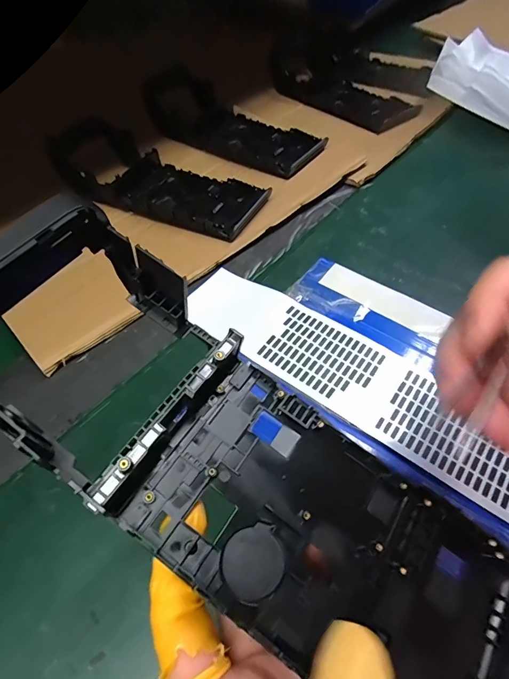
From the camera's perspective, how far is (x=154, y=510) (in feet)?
0.430

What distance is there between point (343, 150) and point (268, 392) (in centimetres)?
37.8

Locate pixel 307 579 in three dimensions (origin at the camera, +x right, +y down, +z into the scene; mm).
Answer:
(18, 80, 129)

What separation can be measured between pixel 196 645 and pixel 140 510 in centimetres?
4.2

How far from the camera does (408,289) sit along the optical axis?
1.052 feet

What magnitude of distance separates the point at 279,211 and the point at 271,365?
0.567 ft

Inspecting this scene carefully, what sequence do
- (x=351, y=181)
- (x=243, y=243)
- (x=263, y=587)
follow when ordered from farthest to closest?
(x=351, y=181), (x=243, y=243), (x=263, y=587)

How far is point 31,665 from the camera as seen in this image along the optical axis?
0.185 metres

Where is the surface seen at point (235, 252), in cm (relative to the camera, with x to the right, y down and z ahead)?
(-1.7, -7.7, 34.2)

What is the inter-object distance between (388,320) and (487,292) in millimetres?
151

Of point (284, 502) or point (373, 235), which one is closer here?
point (284, 502)

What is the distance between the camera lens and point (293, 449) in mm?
148

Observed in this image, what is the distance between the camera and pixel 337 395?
25.6cm

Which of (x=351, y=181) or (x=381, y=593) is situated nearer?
(x=381, y=593)

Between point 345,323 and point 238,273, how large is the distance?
10.3cm

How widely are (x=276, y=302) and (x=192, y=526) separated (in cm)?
19.8

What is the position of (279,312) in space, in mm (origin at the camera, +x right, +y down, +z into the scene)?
(19, -21, 296)

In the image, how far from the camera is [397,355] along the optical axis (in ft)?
0.891

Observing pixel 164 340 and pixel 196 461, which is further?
pixel 164 340

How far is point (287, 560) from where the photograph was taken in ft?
0.430

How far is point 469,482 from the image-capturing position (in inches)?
8.78

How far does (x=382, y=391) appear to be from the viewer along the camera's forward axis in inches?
10.09

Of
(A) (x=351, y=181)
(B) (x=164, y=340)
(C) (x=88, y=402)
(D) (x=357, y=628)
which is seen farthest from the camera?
(A) (x=351, y=181)
